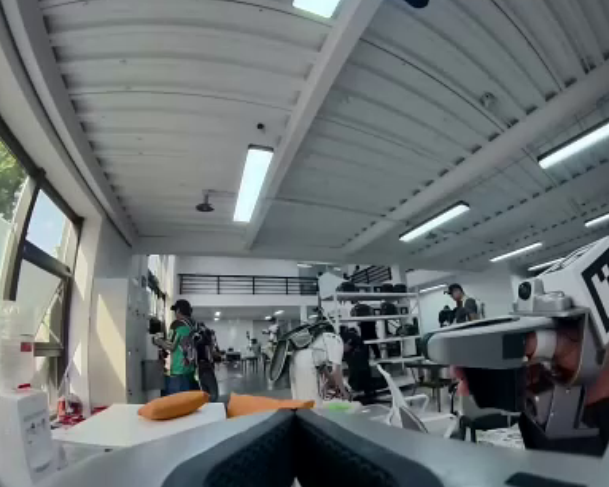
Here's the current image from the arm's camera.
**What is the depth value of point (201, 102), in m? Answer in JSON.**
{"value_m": 1.70}

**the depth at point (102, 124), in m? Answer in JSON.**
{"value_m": 1.61}

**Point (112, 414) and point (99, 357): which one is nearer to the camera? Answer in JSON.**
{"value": "point (112, 414)"}

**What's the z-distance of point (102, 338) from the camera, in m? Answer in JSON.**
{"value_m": 1.84}

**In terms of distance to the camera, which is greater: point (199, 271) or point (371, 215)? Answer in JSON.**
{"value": "point (199, 271)"}

